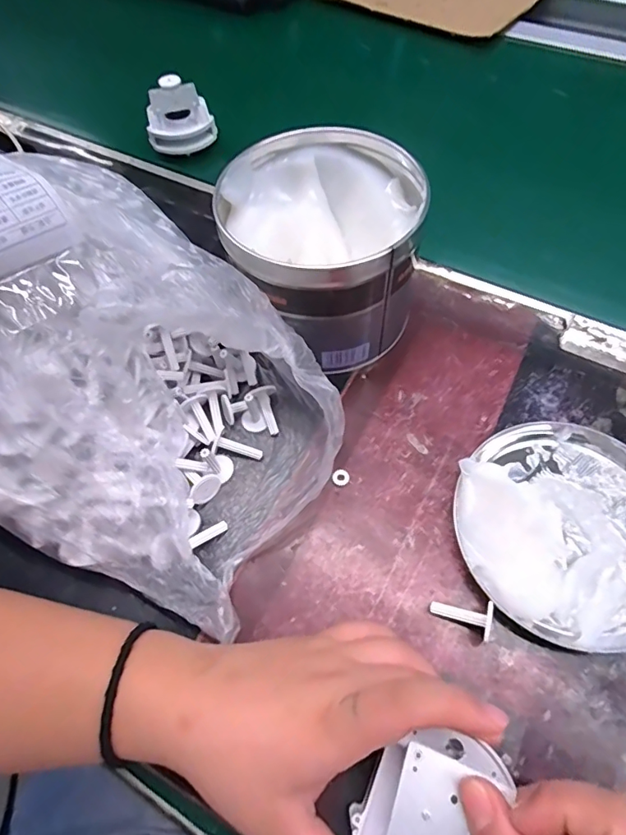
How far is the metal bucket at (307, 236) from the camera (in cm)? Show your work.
Edge pixels: (328, 126), (328, 375)
Real size: about 17.1 cm
Apparent size = 375 - 126 = 249 px
Focal length: about 470 px
Depth = focal length * real size / apparent size = 470 * 17.1 / 249 = 32.3 cm
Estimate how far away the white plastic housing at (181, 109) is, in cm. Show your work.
Edge pixels: (176, 74), (176, 156)
Real size: about 8.0 cm
Apparent size = 156 - 74 = 82 px
Depth = focal length * real size / apparent size = 470 * 8.0 / 82 = 45.9 cm
